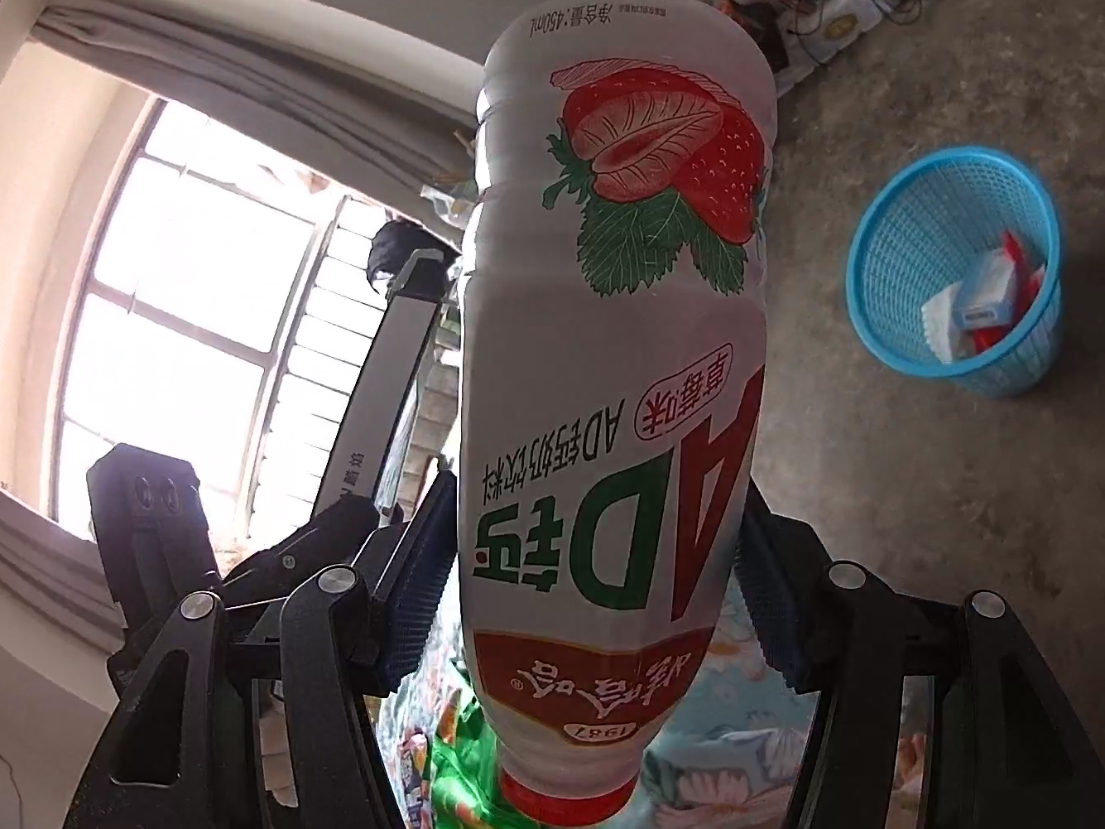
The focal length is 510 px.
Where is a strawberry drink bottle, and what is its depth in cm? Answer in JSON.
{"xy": [616, 389], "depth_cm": 8.0}
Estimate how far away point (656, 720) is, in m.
0.09
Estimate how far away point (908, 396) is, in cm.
58.3
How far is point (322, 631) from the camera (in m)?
0.06
